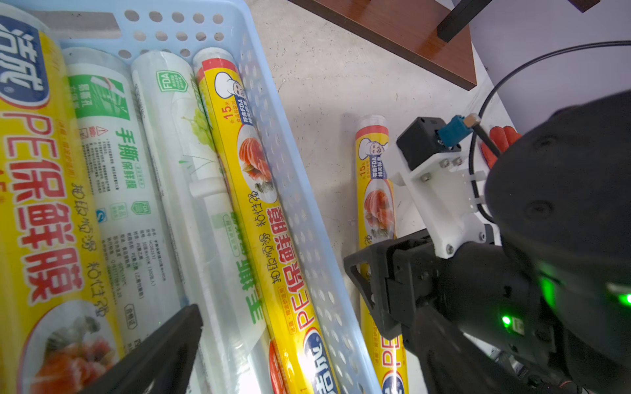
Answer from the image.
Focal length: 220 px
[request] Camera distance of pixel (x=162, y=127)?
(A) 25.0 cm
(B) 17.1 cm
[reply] B
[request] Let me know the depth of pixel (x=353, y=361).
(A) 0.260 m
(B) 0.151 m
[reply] B
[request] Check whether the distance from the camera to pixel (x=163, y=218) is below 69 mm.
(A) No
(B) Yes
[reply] A
